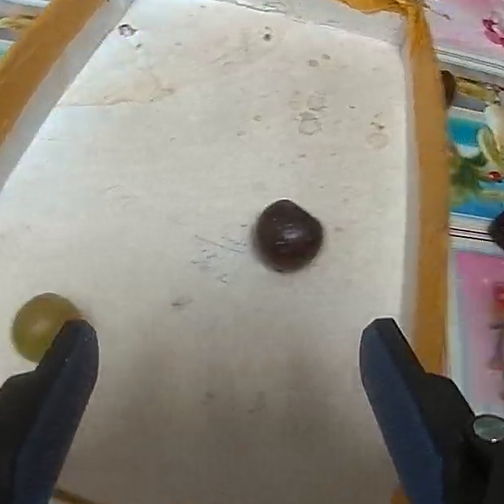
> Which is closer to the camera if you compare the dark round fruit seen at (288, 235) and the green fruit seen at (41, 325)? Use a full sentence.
Of the two, the dark round fruit seen at (288, 235) and the green fruit seen at (41, 325), the one nearest the camera is the green fruit.
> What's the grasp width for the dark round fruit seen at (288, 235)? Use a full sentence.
The dark round fruit seen at (288, 235) is roughly 2.7 cm across.
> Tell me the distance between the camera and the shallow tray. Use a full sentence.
The z-distance from the camera to the shallow tray is 21.0 cm.
